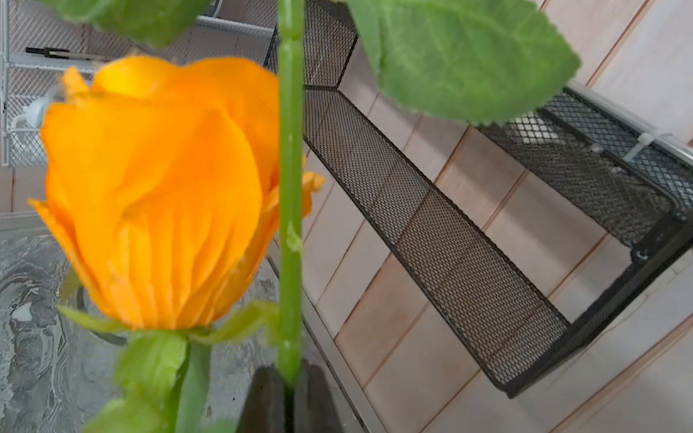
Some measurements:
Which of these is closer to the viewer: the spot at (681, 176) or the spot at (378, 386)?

spot at (681, 176)

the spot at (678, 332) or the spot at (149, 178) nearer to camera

spot at (149, 178)

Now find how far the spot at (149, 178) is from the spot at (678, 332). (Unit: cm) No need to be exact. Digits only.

40

